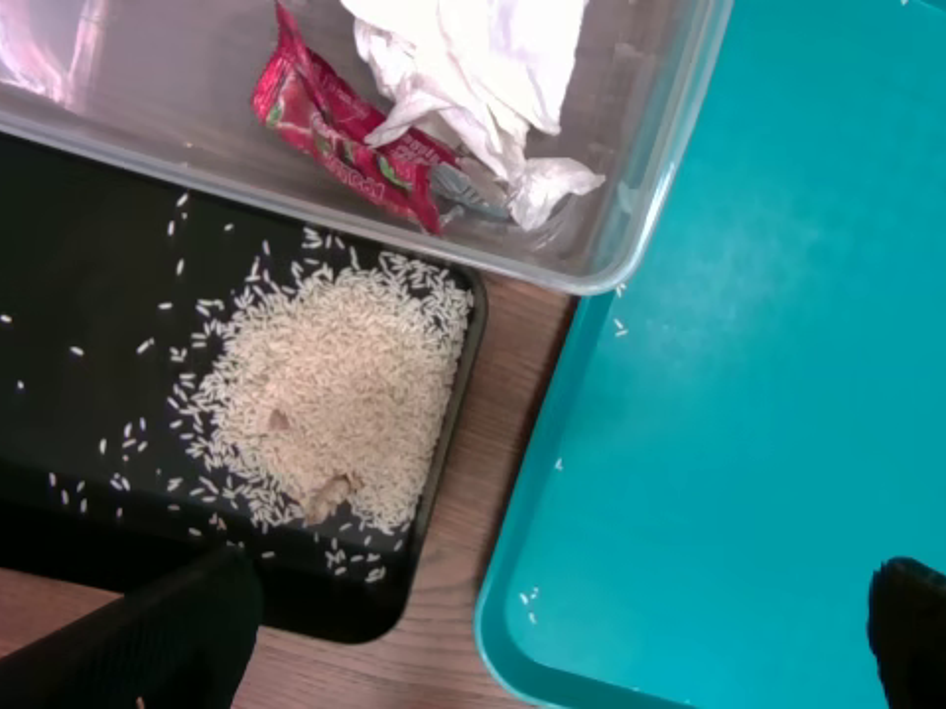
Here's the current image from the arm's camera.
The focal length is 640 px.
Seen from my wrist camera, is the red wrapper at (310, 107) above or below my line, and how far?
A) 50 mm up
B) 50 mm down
A
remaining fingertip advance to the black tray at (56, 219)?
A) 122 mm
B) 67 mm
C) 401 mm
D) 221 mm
D
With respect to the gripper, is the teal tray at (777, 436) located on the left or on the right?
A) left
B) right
B
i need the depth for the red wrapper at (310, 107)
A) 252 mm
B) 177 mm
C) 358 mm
A
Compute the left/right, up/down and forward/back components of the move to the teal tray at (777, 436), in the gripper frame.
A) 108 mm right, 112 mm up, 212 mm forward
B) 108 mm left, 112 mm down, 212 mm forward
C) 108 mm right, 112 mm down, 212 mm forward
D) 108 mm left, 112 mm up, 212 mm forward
C
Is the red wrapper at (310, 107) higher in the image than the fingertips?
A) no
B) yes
B
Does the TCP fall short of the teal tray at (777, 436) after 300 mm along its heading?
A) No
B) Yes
A
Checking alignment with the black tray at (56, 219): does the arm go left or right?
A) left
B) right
A
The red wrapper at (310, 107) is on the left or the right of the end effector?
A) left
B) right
A
